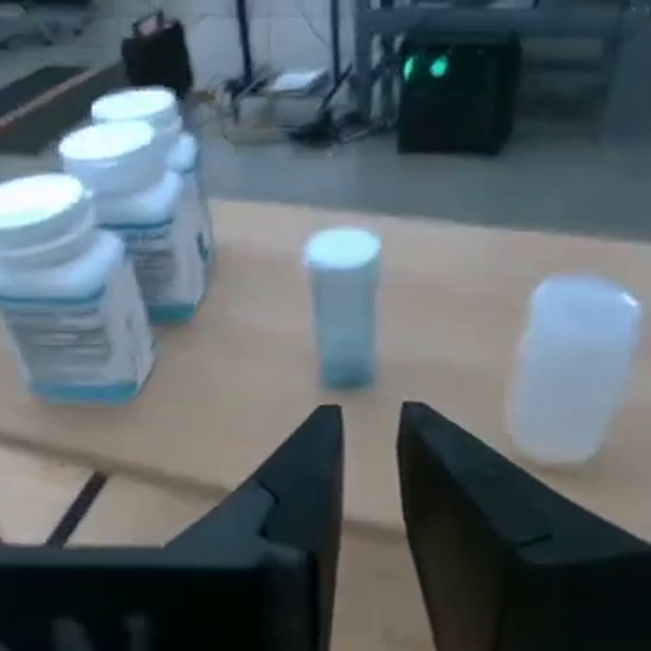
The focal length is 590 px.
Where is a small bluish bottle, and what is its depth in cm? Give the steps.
Pixel: (342, 250)
Opposite edges: (342, 228), (342, 387)
Span in pixels = 387 - 228 = 159 px
Actual span ~ 6.3 cm
Distance from the camera = focal length * actual span / span in pixels = 590 * 6.3 / 159 = 23.4 cm
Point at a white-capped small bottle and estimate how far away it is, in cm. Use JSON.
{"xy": [53, 281], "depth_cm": 20.5}
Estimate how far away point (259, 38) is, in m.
3.015
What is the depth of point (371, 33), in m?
2.263
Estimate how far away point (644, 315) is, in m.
0.272
